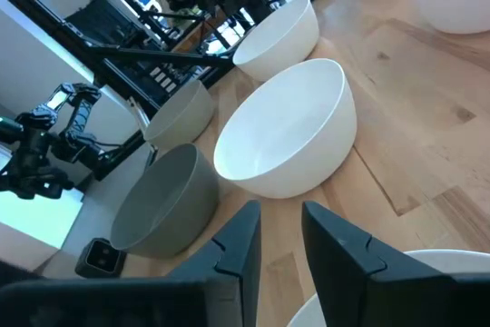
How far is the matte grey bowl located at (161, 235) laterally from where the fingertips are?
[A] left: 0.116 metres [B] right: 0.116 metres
A
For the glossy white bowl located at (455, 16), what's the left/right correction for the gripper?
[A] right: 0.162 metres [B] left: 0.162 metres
A
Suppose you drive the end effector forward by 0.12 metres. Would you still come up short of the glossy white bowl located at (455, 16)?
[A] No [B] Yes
B
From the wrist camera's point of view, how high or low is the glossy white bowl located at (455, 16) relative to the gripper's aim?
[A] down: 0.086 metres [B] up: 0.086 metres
B
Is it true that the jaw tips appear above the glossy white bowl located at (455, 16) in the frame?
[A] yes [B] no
B
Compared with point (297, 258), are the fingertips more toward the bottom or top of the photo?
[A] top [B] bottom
A
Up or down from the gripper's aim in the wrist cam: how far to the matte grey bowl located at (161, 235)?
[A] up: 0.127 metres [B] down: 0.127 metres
B
